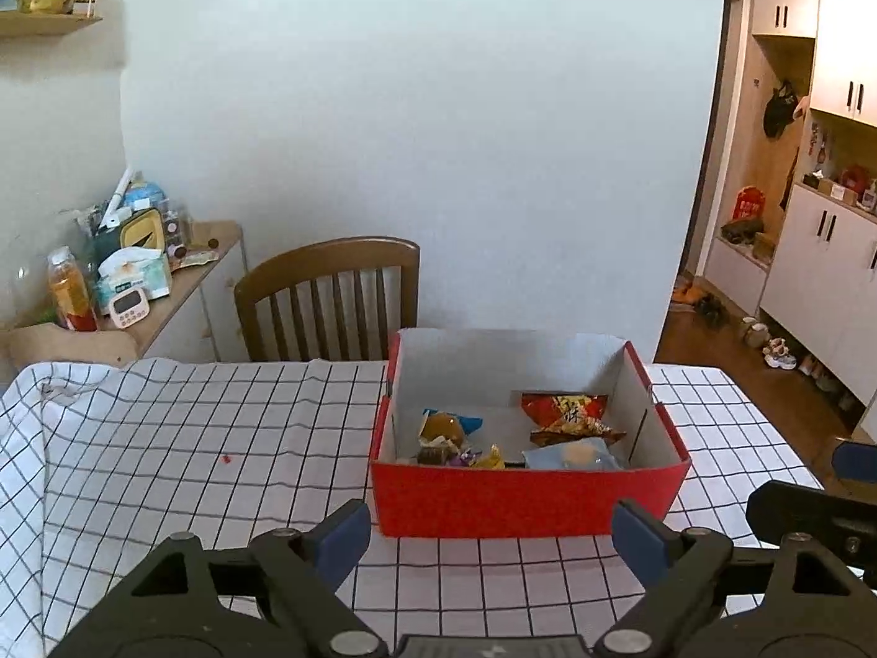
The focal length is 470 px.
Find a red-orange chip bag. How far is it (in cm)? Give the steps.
Pixel: (546, 408)
Edge pixels: (523, 409), (604, 411)
Span in the image = sqrt((604 - 523)**2 + (411 - 409)**2) = 81 px
Real span ~ 9.8 cm
Depth = focal length * real span / span in the image = 470 * 9.8 / 81 = 56.9 cm
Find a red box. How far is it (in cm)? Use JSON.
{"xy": [460, 372], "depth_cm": 55.7}
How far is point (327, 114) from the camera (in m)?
0.938
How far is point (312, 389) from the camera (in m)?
0.594
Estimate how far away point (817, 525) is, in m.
0.103
